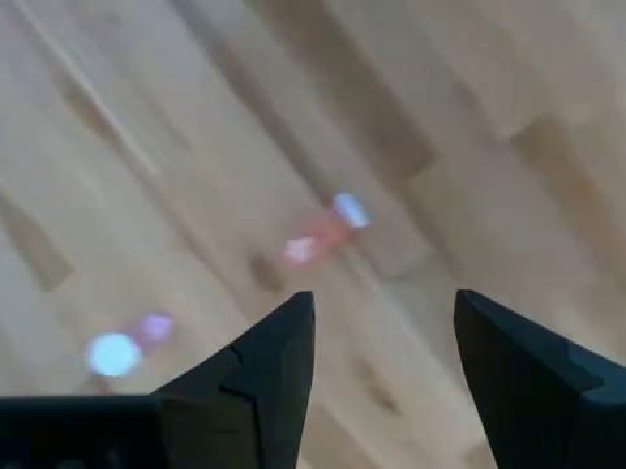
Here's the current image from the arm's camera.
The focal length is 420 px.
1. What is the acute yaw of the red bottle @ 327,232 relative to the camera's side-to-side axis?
43 degrees
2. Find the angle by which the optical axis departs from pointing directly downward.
10 degrees
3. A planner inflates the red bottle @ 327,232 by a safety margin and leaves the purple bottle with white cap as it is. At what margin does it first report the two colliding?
9.9 centimeters
